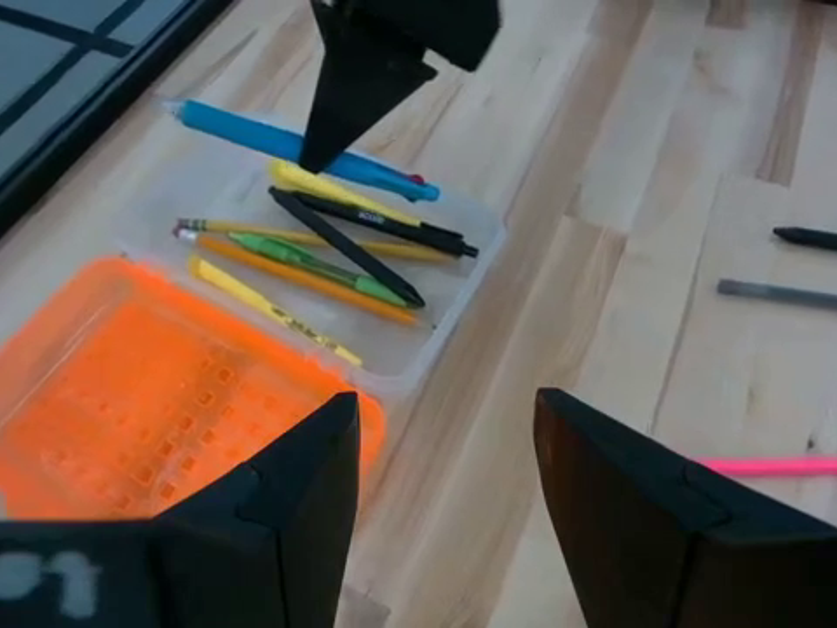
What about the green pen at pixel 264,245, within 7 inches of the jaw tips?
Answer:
Nope
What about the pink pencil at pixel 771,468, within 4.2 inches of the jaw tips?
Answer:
Nope
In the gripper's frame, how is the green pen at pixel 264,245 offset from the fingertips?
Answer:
3.9 inches to the left, 0.9 inches down, 10.3 inches forward
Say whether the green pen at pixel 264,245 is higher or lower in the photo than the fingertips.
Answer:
Higher
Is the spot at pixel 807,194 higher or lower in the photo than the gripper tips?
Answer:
Higher
